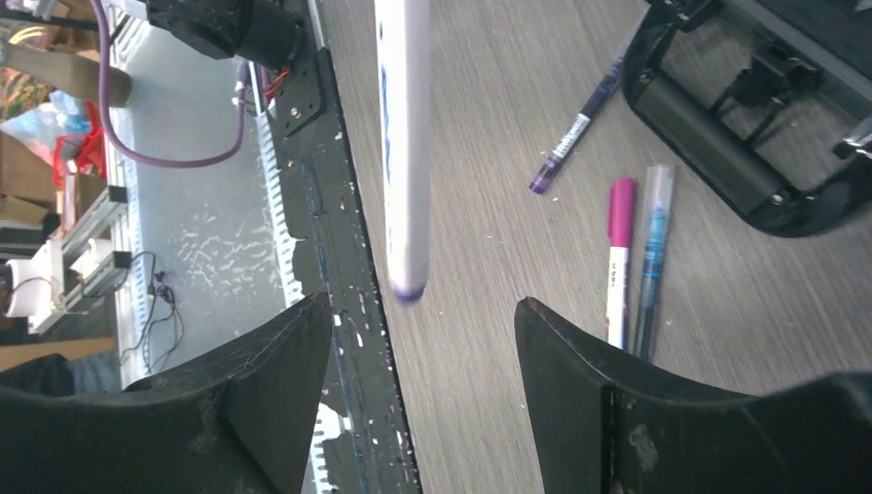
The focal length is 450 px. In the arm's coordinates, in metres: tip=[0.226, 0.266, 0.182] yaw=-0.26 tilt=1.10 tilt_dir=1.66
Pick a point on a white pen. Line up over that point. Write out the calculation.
White pen: pixel (409, 278)
Where the gripper would land: (575, 305)
Offset right in the image ≈ 0.010 m (measured parallel to the ground, though from here the point appears left of the landing spot)
Offset up in the image ≈ 0.008 m
Image right, in the arm's axes = (cos(yaw), sin(yaw)) = (cos(-0.26), sin(-0.26)) = (0.966, -0.257)
Image up, in the arm's axes = (-sin(yaw), cos(yaw)) = (0.257, 0.966)
Move = offset right · image right + offset up · image up = 0.010 · (0.966, -0.257) + 0.008 · (0.257, 0.966) = (0.012, 0.005) m
New position = tip + move = (0.226, 0.266) + (0.012, 0.005) = (0.238, 0.271) m
Length of the move = √(0.012² + 0.005²) = 0.013 m
Already lined up (within 0.02 m)? 0.013 < 0.02, so yes
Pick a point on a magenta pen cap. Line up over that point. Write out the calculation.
Magenta pen cap: pixel (622, 195)
Where the gripper would land: (575, 305)
Offset right in the image ≈ 0.036 m
Offset up in the image ≈ 0.066 m
Image right, in the arm's axes = (cos(yaw), sin(yaw)) = (cos(-0.26), sin(-0.26)) = (0.966, -0.257)
Image up, in the arm's axes = (-sin(yaw), cos(yaw)) = (0.257, 0.966)
Move = offset right · image right + offset up · image up = 0.036 · (0.966, -0.257) + 0.066 · (0.257, 0.966) = (0.052, 0.055) m
New position = tip + move = (0.226, 0.266) + (0.052, 0.055) = (0.278, 0.321) m
Length of the move = √(0.052² + 0.055²) = 0.076 m
Already lined up (within 0.02 m)? 0.076 ≥ 0.02, so no
